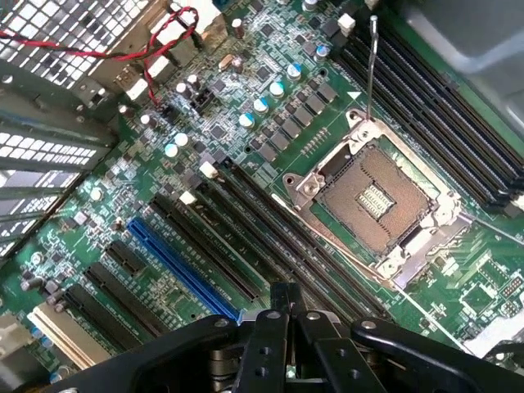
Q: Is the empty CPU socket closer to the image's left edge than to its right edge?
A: no
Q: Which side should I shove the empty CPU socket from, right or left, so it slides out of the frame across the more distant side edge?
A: right
